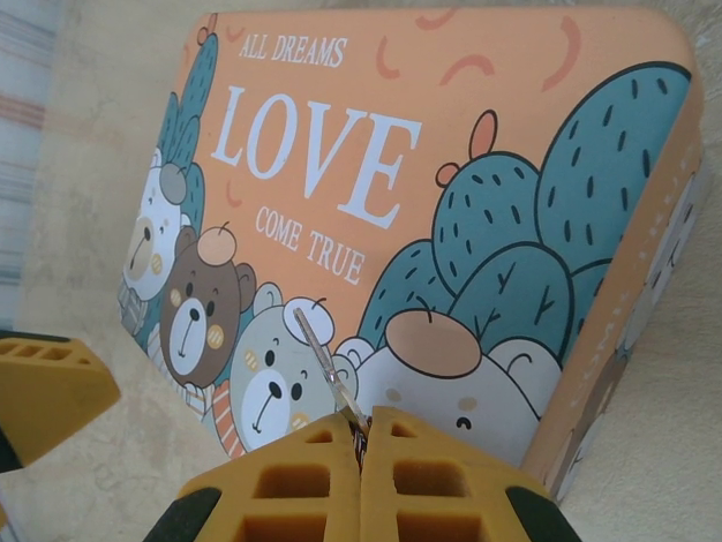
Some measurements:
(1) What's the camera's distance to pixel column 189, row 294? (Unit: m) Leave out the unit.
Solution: 0.15
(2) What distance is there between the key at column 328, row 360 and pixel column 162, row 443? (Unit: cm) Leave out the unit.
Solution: 25
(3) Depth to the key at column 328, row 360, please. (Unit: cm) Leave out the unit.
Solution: 11
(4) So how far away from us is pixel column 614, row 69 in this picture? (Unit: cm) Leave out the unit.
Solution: 7
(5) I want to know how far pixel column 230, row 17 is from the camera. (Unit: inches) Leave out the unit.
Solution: 6
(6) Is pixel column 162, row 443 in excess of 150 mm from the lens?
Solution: Yes
